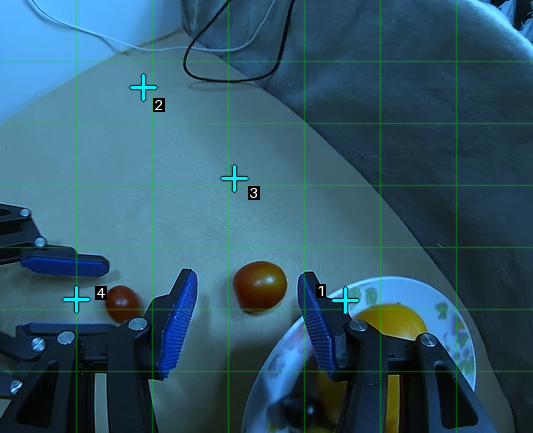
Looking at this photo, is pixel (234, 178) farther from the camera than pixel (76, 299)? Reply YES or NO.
YES
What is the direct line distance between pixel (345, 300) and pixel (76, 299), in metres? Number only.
0.182
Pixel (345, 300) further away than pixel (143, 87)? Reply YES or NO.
NO
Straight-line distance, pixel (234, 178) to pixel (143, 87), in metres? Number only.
0.181
